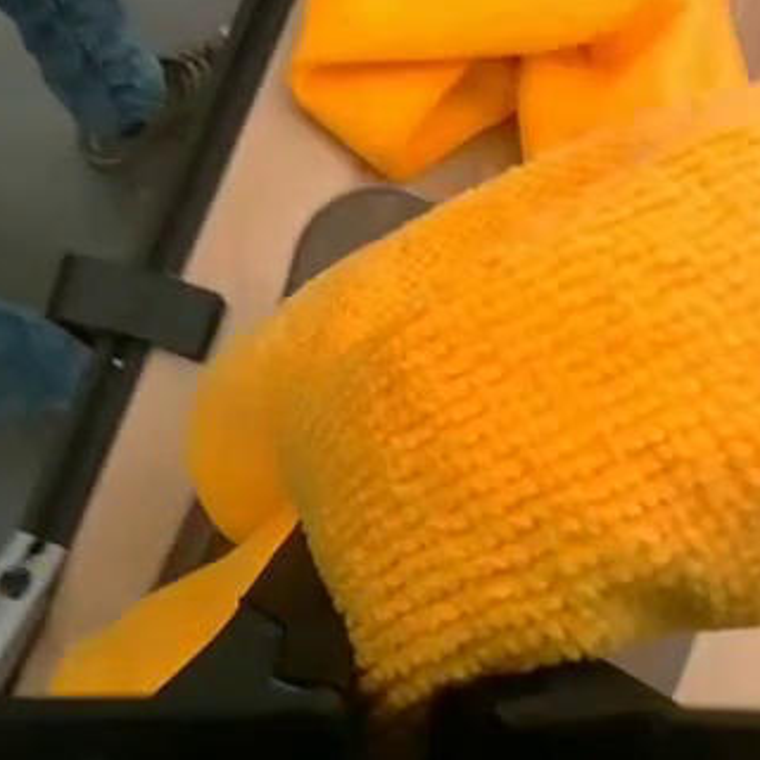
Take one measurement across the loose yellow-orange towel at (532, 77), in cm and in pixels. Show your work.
Physical span: about 17.1 cm
Endpoints: (288, 77), (746, 77)
Span in the image = 746 - 288 = 458 px
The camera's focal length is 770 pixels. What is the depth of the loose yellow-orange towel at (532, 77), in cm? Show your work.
Distance = focal length * physical span / span in the image = 770 * 17.1 / 458 = 28.7 cm
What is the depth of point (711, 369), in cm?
6.7
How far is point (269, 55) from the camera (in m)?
0.298
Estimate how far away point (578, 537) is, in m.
0.067
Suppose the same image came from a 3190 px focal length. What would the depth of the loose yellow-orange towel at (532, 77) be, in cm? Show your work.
Distance = focal length * physical span / span in the image = 3190 * 17.1 / 458 = 119.1 cm
